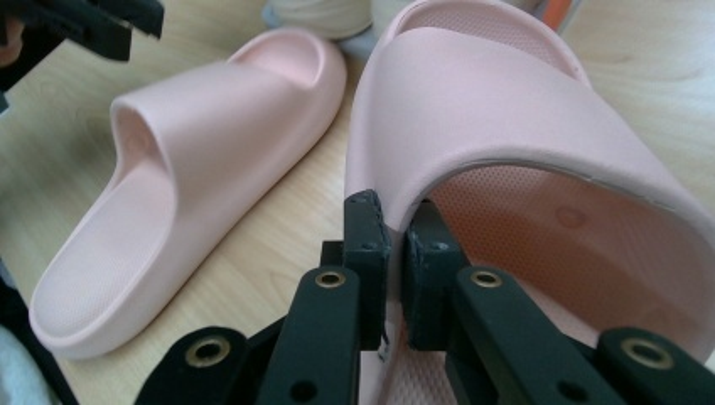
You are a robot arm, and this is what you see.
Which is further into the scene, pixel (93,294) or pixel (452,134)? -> pixel (93,294)
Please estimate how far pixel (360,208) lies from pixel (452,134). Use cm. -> 3.0
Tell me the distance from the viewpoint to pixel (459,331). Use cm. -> 7.4
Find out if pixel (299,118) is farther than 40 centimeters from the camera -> No
